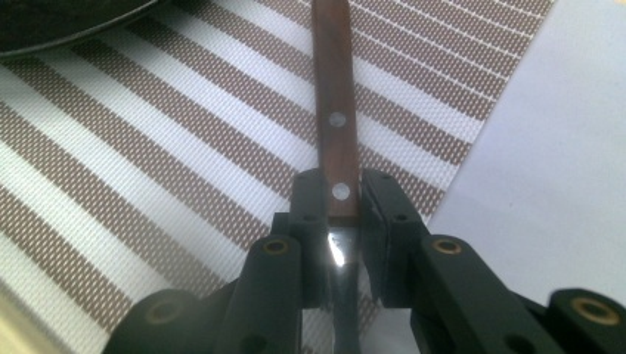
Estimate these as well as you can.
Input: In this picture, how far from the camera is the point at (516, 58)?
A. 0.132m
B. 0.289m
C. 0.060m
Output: A. 0.132m
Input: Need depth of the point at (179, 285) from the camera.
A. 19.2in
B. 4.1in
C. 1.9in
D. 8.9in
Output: B. 4.1in
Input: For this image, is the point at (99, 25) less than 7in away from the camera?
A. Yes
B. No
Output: A. Yes
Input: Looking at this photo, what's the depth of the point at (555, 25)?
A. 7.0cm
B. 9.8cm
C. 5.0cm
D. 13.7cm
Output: D. 13.7cm
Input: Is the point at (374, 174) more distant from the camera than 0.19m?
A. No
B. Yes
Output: A. No
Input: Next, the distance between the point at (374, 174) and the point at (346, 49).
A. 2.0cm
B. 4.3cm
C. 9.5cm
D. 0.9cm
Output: B. 4.3cm
